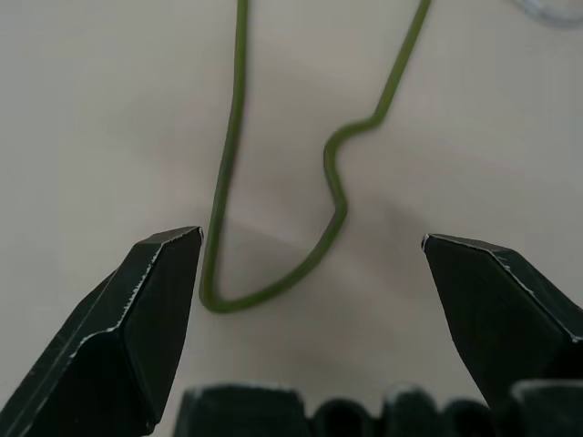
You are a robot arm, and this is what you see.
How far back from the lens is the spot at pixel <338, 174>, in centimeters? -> roughly 15.3 centimeters
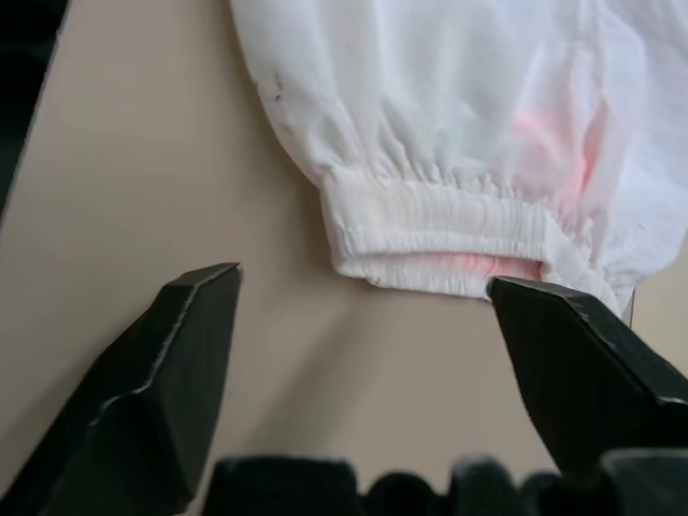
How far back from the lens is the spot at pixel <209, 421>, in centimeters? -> roughly 7.4 centimeters
